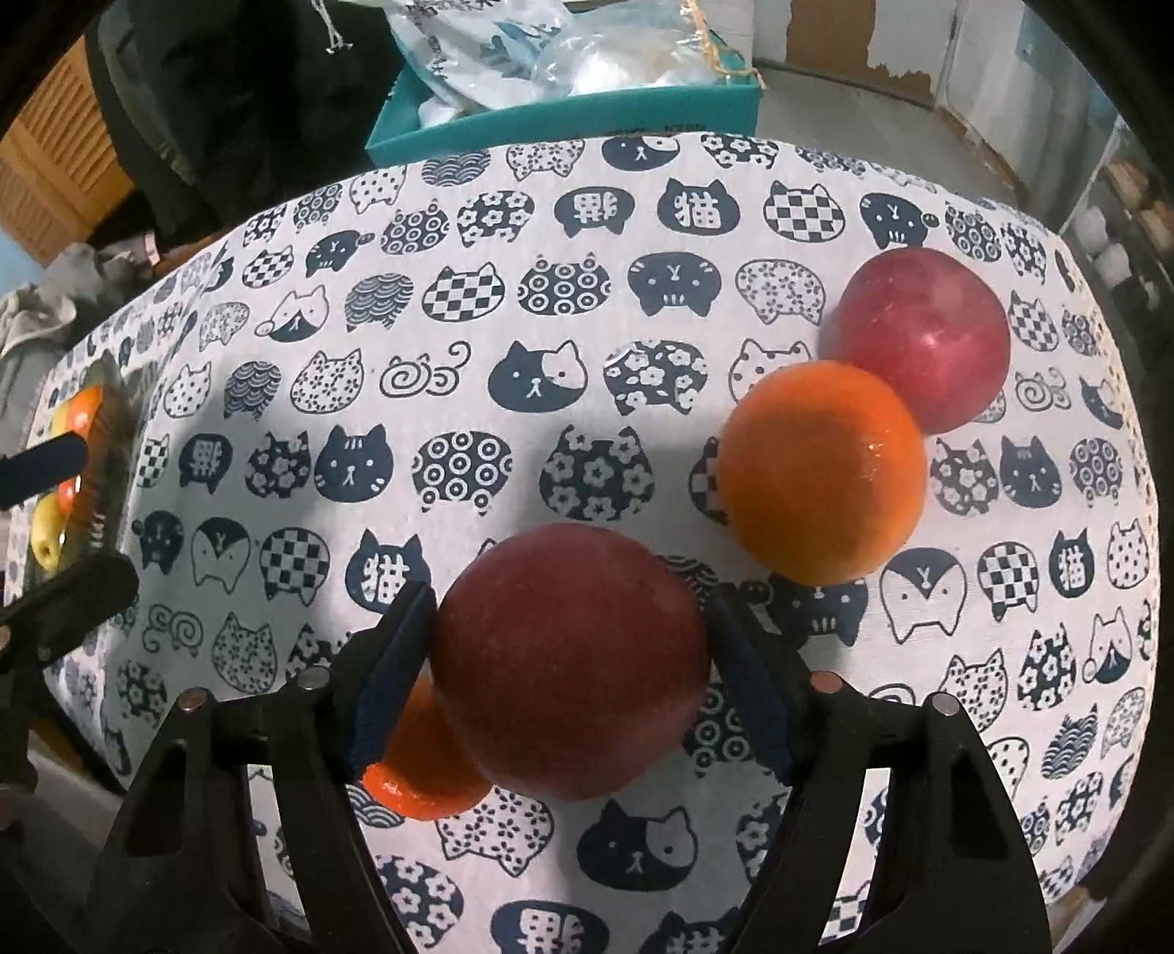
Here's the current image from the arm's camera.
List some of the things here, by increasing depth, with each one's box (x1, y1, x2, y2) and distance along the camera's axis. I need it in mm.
1. orange fruit: [362, 676, 491, 821], 97 mm
2. orange fruit: [716, 361, 927, 586], 101 mm
3. teal box: [366, 34, 761, 167], 286 mm

